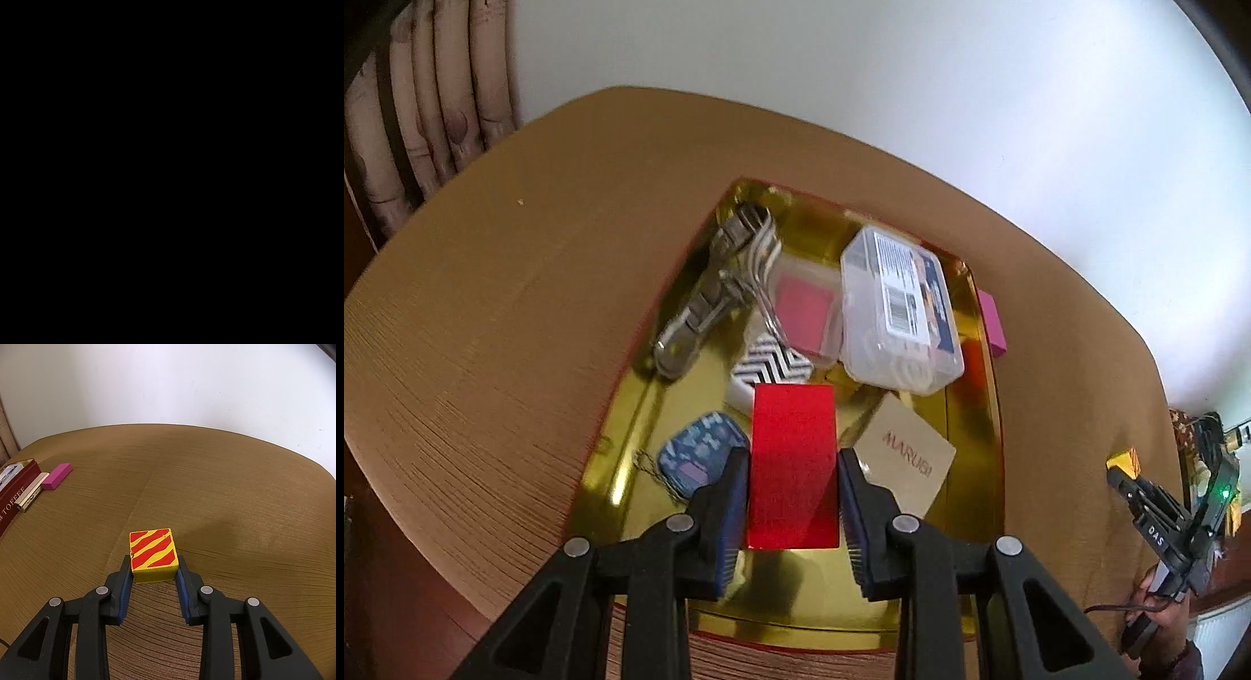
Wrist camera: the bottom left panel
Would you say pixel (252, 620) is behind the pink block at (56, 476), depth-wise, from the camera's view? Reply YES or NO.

NO

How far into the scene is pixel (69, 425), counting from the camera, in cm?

~46.1cm

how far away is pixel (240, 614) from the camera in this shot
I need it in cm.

~6.2cm

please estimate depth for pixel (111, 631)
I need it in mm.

~102mm

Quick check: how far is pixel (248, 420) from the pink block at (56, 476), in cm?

~48.3cm

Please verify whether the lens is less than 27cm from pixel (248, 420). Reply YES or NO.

NO

